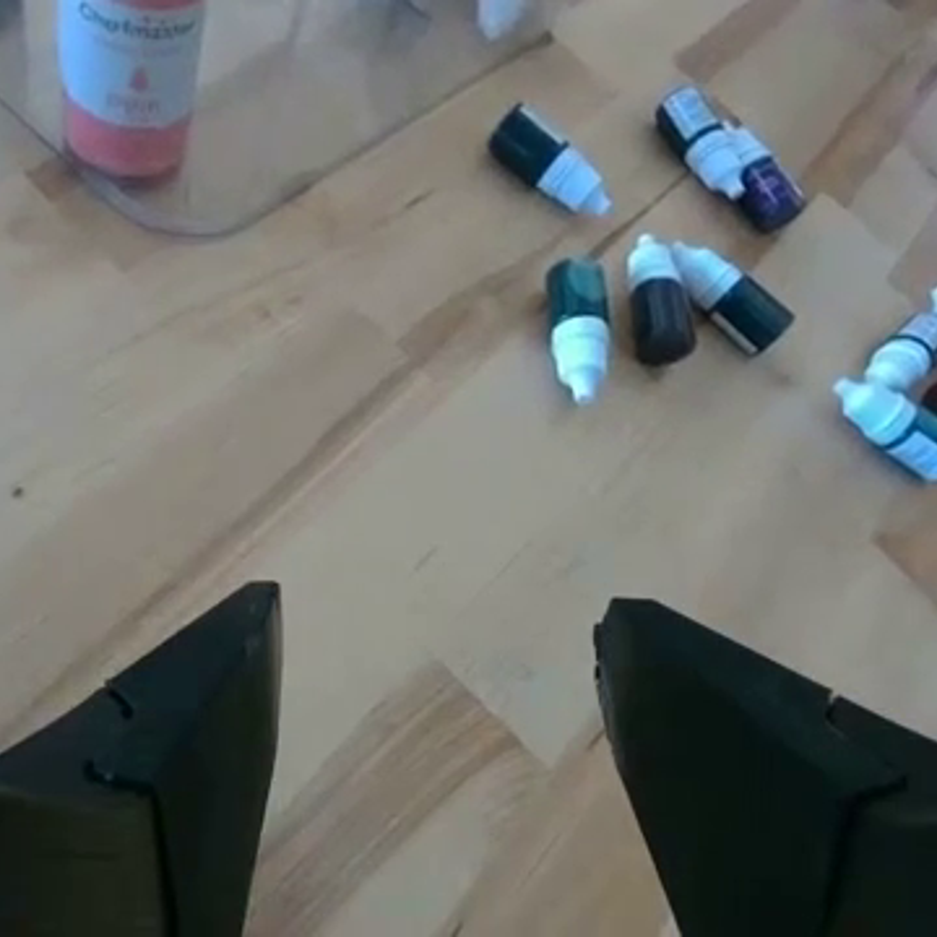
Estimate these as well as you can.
Prompt: Which side should the gripper move toward to increase its distance from the white cap at pixel (709, 157)?
Response: left

Prompt: To get to the pink-labelled bottle at pixel (141, 121), must the white cap at pixel (709, 157) move right or left in the picture?
Response: left

Prompt: quick depth q: does the white cap at pixel (709, 157) need to go farther from the cam or closer to the cam to get to the printed white label at pixel (131, 50)?
Response: closer

